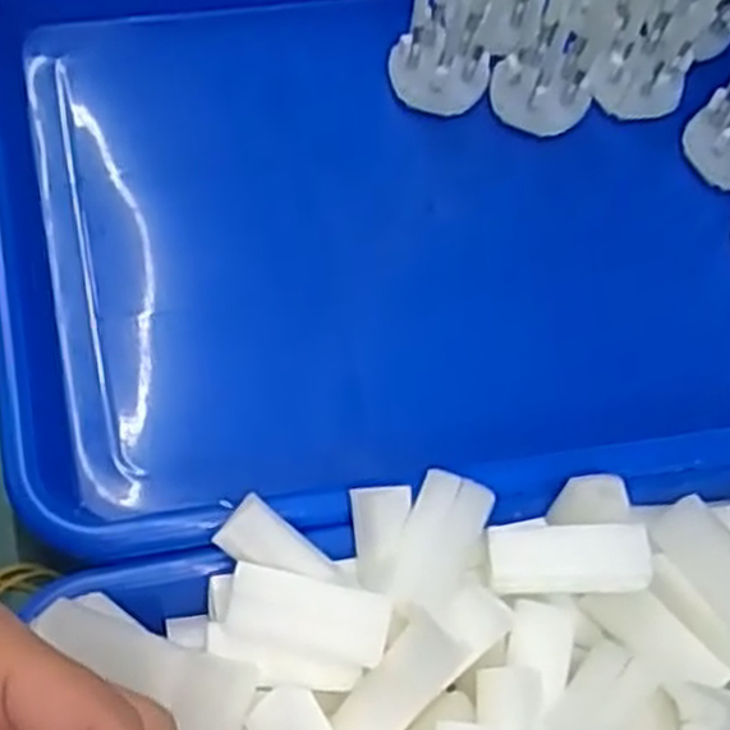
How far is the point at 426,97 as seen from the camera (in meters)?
0.426

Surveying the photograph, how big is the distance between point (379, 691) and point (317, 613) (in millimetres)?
28

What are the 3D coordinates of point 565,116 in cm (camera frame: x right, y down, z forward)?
(7.6, -9.3, 42.9)

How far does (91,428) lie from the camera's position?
13.30 inches

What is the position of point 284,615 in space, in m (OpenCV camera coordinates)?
(-0.022, 0.070, 0.276)

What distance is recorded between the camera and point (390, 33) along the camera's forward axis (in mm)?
441

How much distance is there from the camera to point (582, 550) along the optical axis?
30.0cm

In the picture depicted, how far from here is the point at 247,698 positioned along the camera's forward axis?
0.877 feet

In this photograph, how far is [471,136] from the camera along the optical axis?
43.2cm

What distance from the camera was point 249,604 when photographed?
277 mm

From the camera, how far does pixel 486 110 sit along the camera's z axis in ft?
1.411

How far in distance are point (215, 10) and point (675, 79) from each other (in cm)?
18.2

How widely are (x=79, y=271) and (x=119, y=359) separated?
41 mm

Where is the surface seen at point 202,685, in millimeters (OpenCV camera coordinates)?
(-44, 87, 266)

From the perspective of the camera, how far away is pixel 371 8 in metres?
0.443
